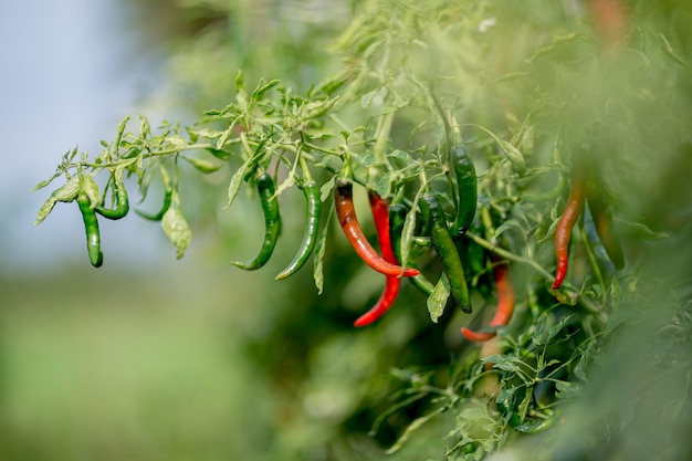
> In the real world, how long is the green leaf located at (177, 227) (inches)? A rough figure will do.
It's 2 inches long.
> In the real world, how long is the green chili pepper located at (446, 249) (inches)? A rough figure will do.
It's 3 inches long.
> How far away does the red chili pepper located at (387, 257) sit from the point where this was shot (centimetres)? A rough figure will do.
Close to 88 centimetres.
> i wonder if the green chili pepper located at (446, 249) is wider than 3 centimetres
no
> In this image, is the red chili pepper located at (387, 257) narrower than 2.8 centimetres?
yes
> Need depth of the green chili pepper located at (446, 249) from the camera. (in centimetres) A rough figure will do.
82 centimetres from the camera.
